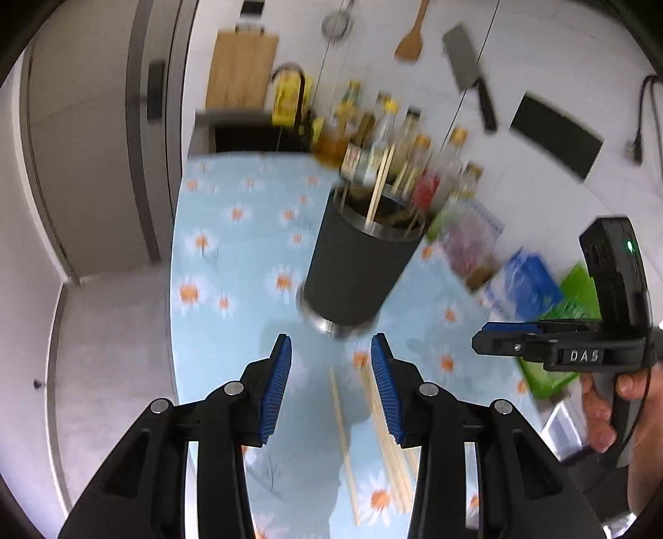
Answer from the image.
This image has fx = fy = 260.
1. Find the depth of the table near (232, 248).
38.2 cm.
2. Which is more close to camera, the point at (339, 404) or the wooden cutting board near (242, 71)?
The point at (339, 404).
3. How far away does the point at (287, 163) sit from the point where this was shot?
65.4 cm.
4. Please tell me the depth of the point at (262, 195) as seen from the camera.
50.9 cm.
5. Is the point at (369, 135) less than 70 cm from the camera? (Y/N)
Y.
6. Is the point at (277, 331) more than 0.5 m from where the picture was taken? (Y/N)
N.
